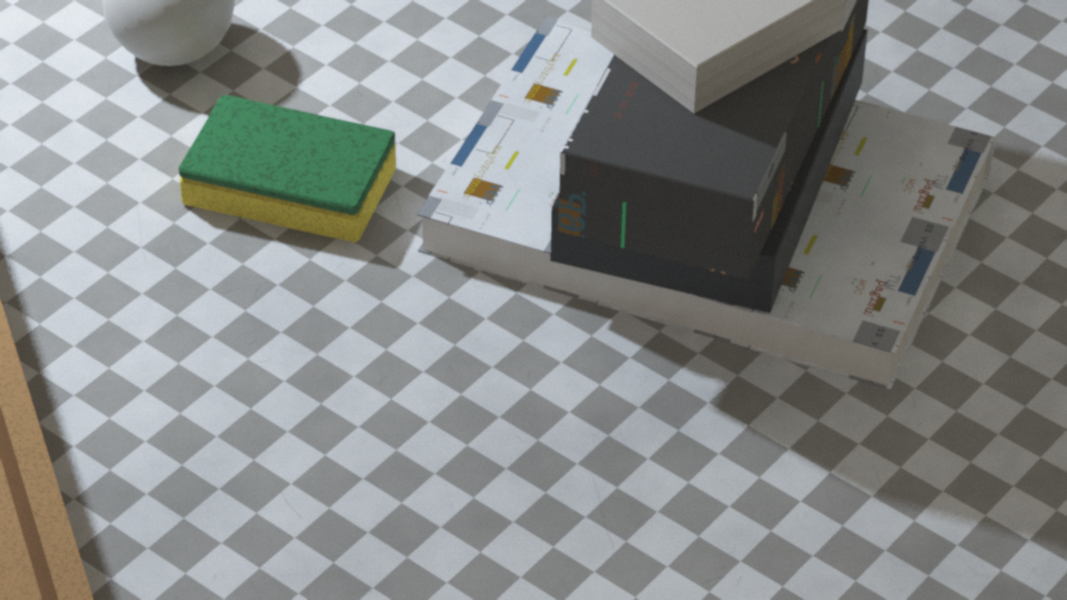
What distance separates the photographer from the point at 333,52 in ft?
5.20

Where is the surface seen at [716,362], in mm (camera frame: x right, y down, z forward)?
(84, 29, 1426)

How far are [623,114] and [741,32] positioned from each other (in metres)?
0.06

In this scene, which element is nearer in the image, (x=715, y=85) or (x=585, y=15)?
(x=715, y=85)

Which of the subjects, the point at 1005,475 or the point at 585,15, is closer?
the point at 1005,475

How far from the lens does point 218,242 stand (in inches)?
58.29

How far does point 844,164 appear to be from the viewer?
4.885ft

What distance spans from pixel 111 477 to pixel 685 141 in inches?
11.62

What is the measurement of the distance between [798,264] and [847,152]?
0.08 m

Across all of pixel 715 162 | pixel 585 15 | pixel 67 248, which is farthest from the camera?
pixel 585 15

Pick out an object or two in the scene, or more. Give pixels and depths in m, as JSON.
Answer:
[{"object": "sponge", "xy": [288, 167], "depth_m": 1.483}]

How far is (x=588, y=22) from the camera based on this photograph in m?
1.60

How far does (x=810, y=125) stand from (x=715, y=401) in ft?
0.45

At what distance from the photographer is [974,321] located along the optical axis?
4.750 feet

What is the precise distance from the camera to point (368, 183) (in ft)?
4.84

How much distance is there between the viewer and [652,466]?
54.31 inches

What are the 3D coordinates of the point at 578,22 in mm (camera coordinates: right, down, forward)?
(24, -144, 1603)

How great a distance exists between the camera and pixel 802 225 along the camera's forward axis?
144.7 cm
